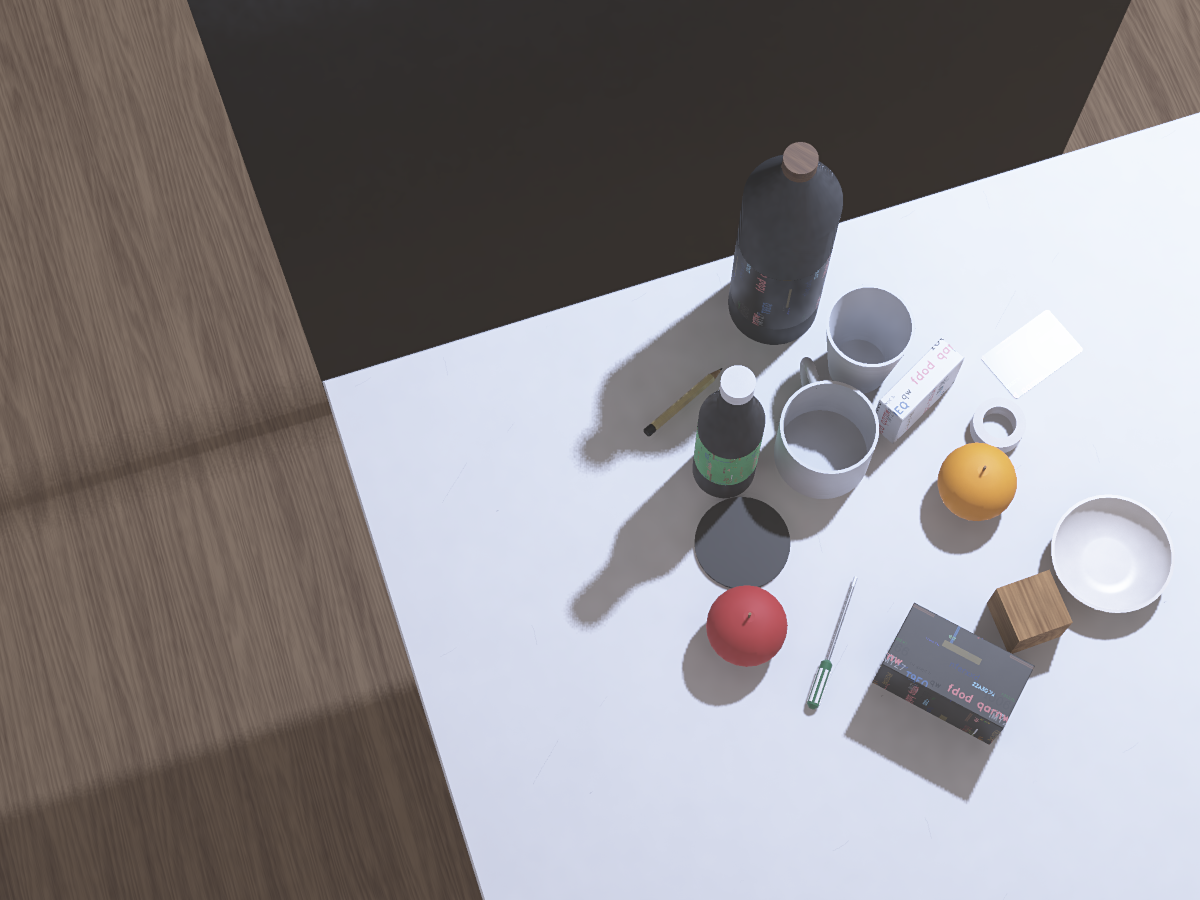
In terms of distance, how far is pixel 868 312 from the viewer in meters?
2.005

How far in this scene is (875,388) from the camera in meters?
2.036

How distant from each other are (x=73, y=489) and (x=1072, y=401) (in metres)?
1.381

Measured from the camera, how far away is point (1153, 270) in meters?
2.081

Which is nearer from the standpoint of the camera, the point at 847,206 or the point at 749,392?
the point at 749,392

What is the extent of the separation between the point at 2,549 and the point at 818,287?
1.301 metres

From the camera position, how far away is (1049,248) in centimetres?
208.9

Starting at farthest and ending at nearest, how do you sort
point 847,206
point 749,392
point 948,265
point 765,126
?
point 847,206, point 765,126, point 948,265, point 749,392

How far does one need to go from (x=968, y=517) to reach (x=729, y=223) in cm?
80.9

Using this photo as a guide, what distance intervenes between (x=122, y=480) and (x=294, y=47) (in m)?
0.994

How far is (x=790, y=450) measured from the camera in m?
1.940

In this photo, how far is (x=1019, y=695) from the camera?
1.868 metres

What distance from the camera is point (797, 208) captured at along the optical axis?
1.810 m

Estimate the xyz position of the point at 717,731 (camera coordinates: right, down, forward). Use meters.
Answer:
(0.107, 0.257, 1.931)

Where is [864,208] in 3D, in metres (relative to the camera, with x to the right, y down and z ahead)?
(0.347, -0.316, 2.768)

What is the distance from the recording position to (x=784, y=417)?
6.458 ft

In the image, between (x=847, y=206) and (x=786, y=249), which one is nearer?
(x=786, y=249)
